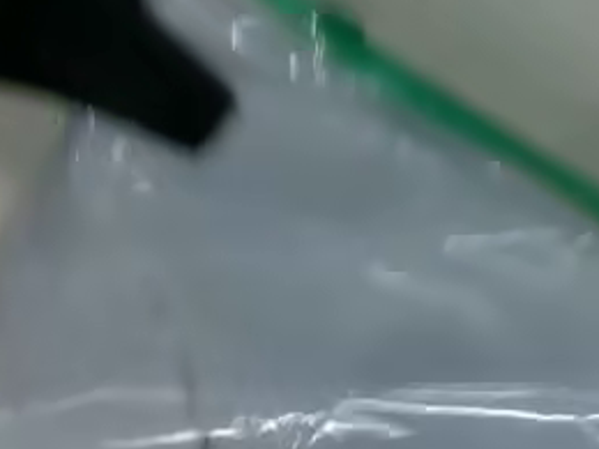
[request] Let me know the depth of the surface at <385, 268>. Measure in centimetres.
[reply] 44.3 cm
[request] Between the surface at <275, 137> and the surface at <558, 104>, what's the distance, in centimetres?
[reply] 9.8 cm
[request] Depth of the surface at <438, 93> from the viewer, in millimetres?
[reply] 479 mm
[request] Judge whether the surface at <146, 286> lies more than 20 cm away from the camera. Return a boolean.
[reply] True
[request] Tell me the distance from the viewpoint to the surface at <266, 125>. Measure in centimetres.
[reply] 49.2 cm
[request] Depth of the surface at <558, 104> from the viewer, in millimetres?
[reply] 467 mm
